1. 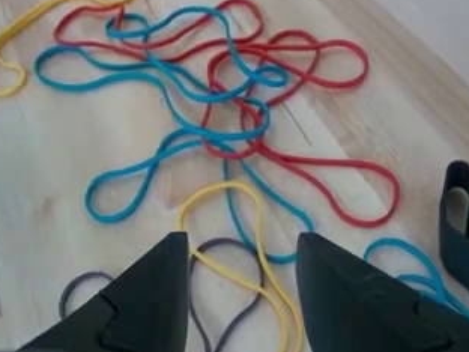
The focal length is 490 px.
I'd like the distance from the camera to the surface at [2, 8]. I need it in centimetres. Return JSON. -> {"result_cm": 31.5}
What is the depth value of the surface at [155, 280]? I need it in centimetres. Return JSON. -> {"result_cm": 7.9}
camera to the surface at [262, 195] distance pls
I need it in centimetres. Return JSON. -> {"result_cm": 23.2}
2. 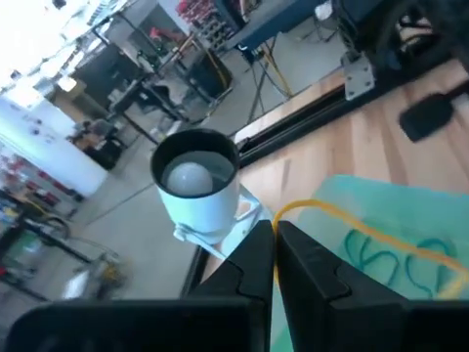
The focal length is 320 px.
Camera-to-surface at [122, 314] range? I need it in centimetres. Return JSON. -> {"result_cm": 3.5}
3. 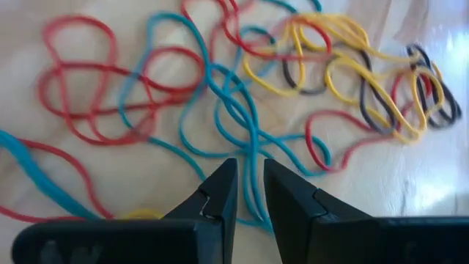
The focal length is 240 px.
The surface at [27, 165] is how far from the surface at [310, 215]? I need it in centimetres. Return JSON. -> {"result_cm": 10.7}
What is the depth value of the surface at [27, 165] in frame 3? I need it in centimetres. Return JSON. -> {"result_cm": 9.4}
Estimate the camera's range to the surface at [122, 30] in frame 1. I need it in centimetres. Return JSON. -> {"result_cm": 29.2}
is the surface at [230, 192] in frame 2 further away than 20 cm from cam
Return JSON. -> {"result": true}
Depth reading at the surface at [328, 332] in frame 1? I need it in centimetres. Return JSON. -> {"result_cm": 8.8}
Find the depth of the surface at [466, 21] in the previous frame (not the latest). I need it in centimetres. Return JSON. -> {"result_cm": 22.6}
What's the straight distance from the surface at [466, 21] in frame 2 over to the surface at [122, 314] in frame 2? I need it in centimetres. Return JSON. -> {"result_cm": 29.5}
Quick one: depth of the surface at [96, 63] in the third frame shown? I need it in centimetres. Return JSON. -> {"result_cm": 12.1}
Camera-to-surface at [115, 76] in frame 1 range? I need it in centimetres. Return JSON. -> {"result_cm": 27.6}
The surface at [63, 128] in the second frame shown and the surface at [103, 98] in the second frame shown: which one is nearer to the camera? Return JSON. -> {"result": "surface at [103, 98] in the second frame shown"}
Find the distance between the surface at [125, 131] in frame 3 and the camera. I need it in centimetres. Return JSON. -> {"result_cm": 11.3}
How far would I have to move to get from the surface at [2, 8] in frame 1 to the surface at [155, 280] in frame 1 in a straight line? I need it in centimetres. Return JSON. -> {"result_cm": 30.6}
